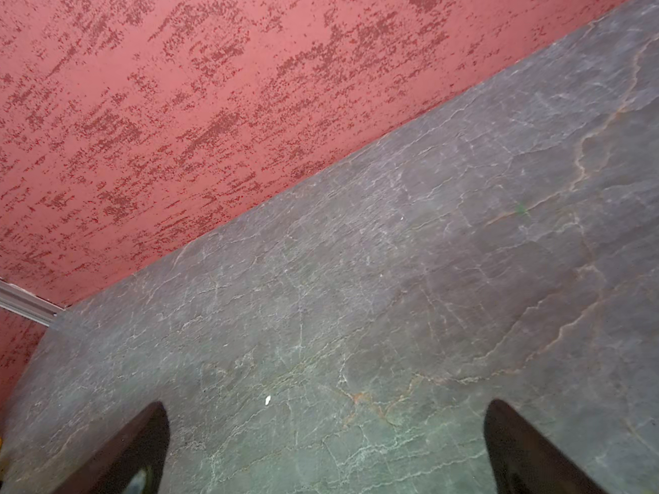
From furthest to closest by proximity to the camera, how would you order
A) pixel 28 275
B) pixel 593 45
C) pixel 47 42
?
pixel 28 275 > pixel 47 42 > pixel 593 45

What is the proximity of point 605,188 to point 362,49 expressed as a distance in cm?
25.4

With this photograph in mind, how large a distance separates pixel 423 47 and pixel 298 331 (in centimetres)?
30.7

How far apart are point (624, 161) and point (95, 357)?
0.70 meters

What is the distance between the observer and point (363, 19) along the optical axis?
0.34 m

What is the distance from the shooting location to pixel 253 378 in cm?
34.0

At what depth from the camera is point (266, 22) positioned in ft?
1.10

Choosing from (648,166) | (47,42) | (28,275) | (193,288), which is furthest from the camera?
(28,275)

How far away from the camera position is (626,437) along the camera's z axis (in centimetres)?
18.1

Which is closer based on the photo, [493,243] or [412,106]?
[493,243]

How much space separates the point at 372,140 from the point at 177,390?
37.0 centimetres

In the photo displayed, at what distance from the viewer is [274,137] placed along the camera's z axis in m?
0.44

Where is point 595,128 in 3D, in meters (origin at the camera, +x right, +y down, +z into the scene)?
(0.220, -0.092, 0.279)

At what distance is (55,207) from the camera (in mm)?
545

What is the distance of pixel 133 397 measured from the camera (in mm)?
432

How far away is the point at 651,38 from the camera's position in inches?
11.46

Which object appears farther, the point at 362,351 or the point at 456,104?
the point at 456,104

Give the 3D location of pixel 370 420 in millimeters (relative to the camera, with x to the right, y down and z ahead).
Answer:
(30, 119, 257)

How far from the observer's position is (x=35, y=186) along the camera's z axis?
1.674 feet

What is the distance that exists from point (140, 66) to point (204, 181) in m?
0.16

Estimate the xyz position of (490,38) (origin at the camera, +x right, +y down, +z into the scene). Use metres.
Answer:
(0.168, -0.204, 0.348)

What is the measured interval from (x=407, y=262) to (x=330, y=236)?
0.11m

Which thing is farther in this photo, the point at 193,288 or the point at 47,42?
the point at 193,288
